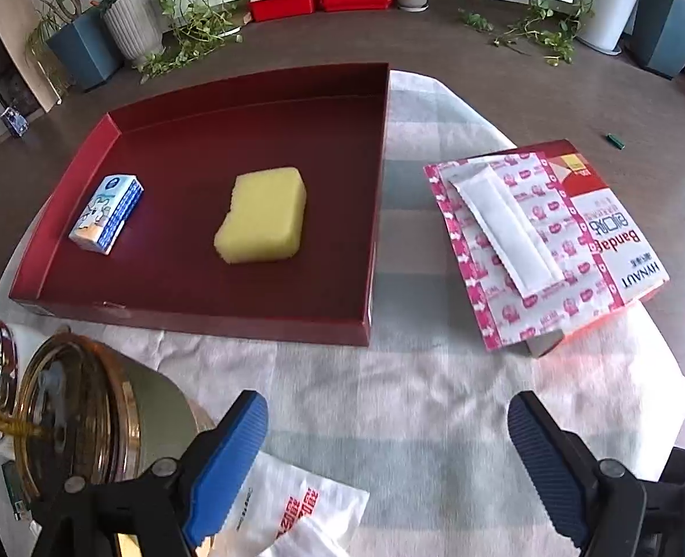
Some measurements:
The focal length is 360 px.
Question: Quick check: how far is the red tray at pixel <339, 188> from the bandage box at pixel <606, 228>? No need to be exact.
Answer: Around 19 cm.

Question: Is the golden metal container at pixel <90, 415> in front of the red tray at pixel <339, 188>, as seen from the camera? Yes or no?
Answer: yes

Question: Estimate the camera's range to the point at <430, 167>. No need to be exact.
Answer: It's roughly 21 cm from the lens.

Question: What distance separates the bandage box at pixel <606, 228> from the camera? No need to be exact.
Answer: Looks like 17 cm.

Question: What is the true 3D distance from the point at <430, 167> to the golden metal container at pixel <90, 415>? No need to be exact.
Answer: Around 22 cm.

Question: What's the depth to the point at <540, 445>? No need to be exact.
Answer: Roughly 8 cm.

